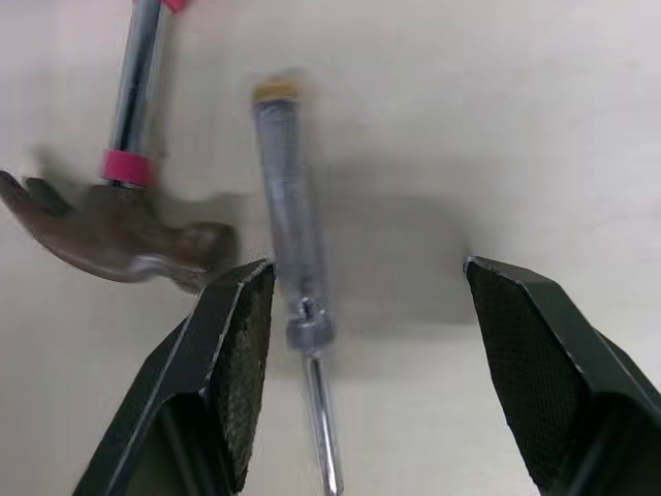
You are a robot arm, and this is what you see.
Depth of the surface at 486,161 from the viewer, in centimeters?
10.0 centimeters

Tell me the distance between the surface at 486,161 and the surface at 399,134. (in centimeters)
2.3 centimeters

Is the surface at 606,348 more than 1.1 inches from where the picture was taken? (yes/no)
yes

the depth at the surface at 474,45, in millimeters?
100 millimeters

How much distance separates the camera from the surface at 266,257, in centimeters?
11.1 centimeters

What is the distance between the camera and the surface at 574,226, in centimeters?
9.7 centimeters

